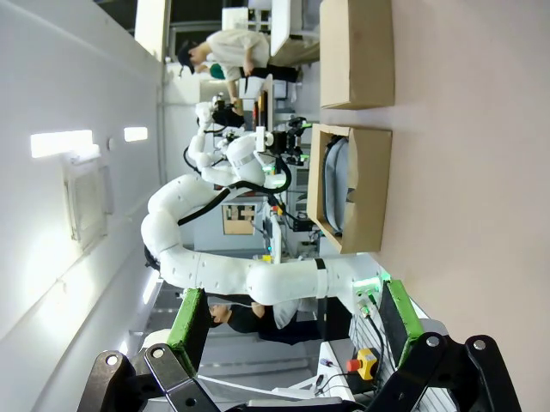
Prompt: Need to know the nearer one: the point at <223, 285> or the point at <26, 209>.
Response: The point at <223, 285>

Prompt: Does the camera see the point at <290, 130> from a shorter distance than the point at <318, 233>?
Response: Yes

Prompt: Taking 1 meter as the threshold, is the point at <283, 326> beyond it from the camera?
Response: Yes

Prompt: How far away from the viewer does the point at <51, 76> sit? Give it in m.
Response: Around 1.93 meters

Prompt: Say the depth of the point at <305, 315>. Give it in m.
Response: Around 3.12 meters

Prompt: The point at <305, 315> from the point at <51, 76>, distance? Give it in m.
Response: Around 3.30 meters

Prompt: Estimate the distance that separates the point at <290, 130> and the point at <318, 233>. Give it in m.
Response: Around 1.92 meters

